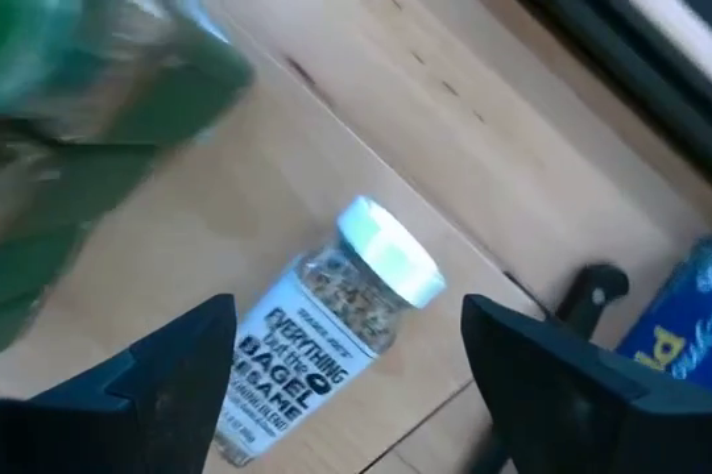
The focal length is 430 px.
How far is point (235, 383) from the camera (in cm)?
15.4
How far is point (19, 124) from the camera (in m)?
0.090
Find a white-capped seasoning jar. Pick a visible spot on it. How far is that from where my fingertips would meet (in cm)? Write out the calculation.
Where the fingertips would meet: pixel (351, 310), depth ~ 10.9 cm
White-capped seasoning jar: pixel (318, 329), depth ~ 14.6 cm
Ahead = object depth - fingertip depth = 14.6 - 10.9 = 3.7 cm
Right of the fingertips ~ -0.8 cm
Down from the fingertips ~ 1.3 cm
Distance = sqrt(ahead**2 + right**2 + down**2) = sqrt(3.7**2 + (-0.8)**2 + 1.3**2) = 4.0 cm
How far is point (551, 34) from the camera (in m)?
0.195
